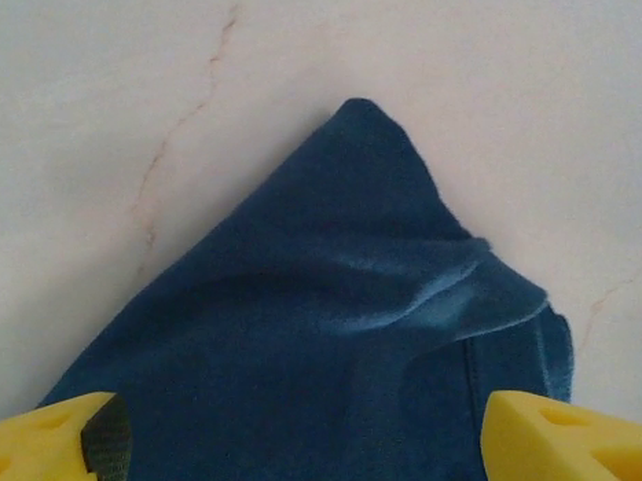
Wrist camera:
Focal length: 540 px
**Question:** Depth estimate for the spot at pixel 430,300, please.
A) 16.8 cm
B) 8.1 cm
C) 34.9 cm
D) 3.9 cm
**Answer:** A

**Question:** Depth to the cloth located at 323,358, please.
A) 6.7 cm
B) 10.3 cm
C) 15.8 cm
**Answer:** C

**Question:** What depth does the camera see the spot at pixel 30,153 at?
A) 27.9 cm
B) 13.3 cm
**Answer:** B

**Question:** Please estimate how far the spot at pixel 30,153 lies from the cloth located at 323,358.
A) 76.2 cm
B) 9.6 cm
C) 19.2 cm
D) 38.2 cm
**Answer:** B

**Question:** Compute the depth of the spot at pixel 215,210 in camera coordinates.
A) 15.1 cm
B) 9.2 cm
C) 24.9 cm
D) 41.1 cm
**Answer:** A

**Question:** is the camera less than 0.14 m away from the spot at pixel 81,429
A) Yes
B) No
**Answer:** A

